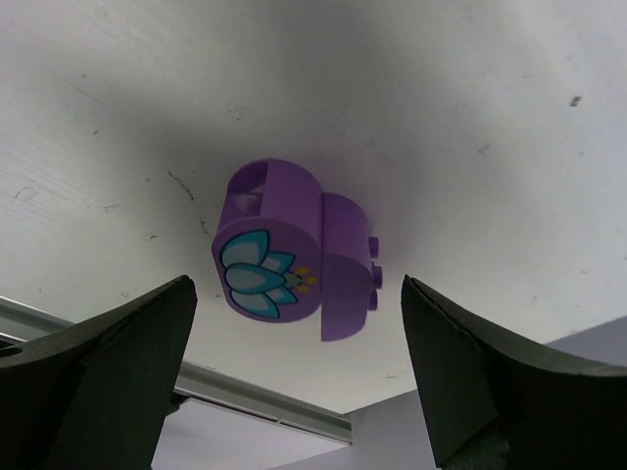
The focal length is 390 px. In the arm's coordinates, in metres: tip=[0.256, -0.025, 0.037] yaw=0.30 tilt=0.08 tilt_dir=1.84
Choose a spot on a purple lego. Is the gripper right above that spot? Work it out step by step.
Purple lego: pixel (295, 249)
Going straight down, the gripper lands at: (297, 283)
Gap right in the image ≈ 0.000 m
Gap up in the image ≈ 0.026 m
Image right, in the arm's axes = (cos(yaw), sin(yaw)) = (cos(0.30), sin(0.30)) = (0.955, 0.296)
Image up, in the arm's axes = (-sin(yaw), cos(yaw)) = (-0.296, 0.955)
Move = gap right · image right + gap up · image up = 0.000 · (0.955, 0.296) + 0.026 · (-0.296, 0.955) = (-0.008, 0.025) m
Goal = tip + move = (0.256, -0.025) + (-0.008, 0.025) = (0.248, 0.000) m
Length of the move = √((-0.008)² + 0.025²) = 0.026 m
Lined up (within 0.02 m)? 0.026 ≥ 0.02, so no
